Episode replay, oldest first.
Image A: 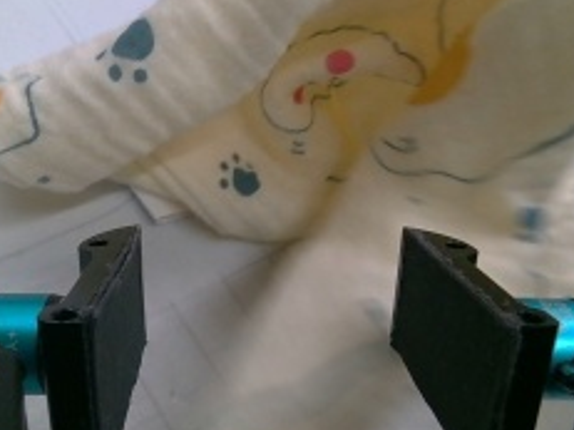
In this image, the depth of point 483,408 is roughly 77mm.
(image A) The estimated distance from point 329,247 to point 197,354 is 62mm.
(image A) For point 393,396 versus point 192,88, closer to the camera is point 192,88.
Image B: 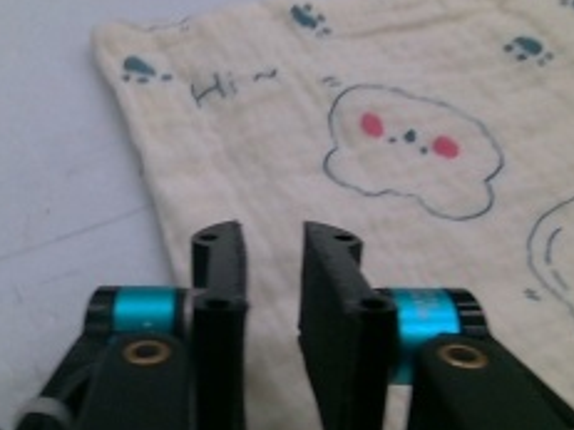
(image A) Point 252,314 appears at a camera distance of 163mm.
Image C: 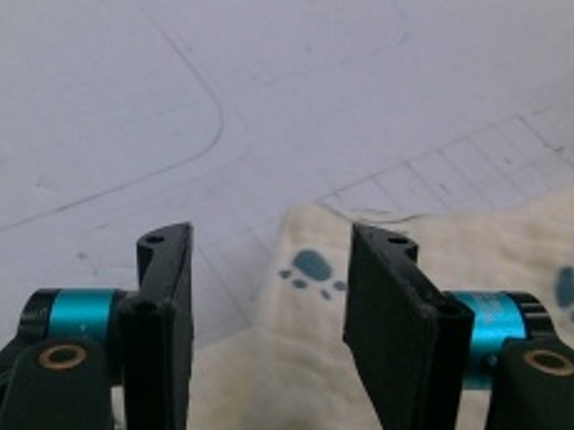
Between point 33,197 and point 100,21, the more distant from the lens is point 100,21.
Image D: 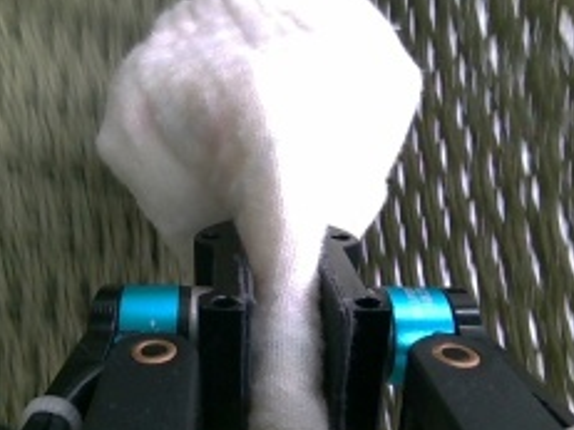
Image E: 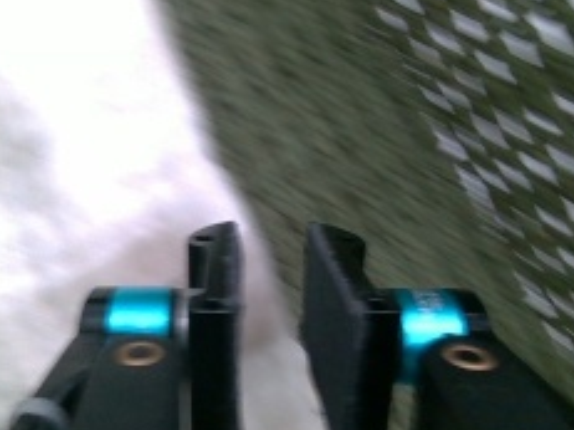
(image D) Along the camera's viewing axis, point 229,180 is 100mm out.
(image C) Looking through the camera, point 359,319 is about 101mm away.
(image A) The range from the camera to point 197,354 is 147mm.
